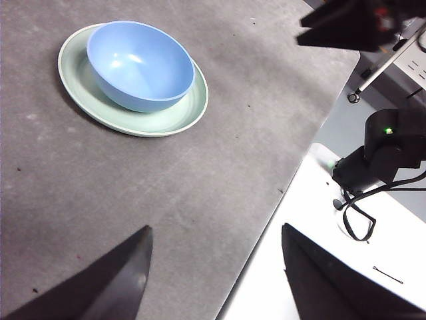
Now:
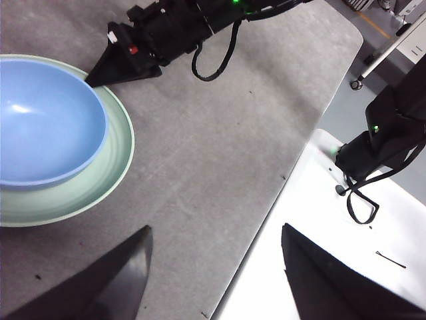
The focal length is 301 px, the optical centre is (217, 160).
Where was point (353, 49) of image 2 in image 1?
[350, 64]
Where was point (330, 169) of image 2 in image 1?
[327, 183]
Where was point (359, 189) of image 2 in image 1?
[356, 203]
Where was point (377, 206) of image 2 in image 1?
[374, 220]
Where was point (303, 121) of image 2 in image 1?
[301, 134]
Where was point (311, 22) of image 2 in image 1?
hidden
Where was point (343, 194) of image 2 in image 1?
[341, 209]
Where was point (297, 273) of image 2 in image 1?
on the gripper
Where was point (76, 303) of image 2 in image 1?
on the gripper
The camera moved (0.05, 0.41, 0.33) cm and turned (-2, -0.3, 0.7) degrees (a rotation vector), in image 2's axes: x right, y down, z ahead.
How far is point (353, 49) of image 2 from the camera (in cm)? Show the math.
Same point in image 1: (350, 64)
Lens distortion: small
Without the rotation = (350, 64) rotated by (2, 0.3, -0.7) degrees = (352, 50)
Shift in x = 352 − 353 = -1 px, too small to triangulate
Depth ≈ 76.9 cm
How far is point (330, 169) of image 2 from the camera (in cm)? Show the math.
Same point in image 1: (327, 183)
Lens distortion: small
Without the rotation = (327, 183) rotated by (2, 0.3, -0.7) degrees = (329, 171)
Shift in y = 171 − 169 = 2 px, too small to triangulate
Depth ≈ 49.8 cm
